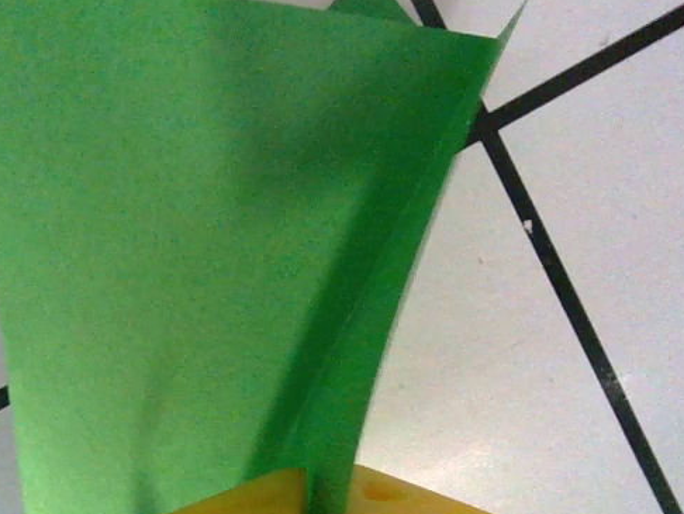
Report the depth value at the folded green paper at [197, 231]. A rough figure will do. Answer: about 11 cm
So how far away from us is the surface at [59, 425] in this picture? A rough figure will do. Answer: about 11 cm
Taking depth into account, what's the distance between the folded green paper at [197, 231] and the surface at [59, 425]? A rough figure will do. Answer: about 5 cm
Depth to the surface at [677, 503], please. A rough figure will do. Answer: about 13 cm
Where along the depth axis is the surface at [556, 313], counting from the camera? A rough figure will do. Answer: about 12 cm
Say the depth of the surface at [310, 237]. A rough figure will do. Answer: about 11 cm
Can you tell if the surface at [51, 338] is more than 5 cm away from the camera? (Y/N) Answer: Y
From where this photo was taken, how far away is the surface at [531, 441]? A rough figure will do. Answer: about 12 cm
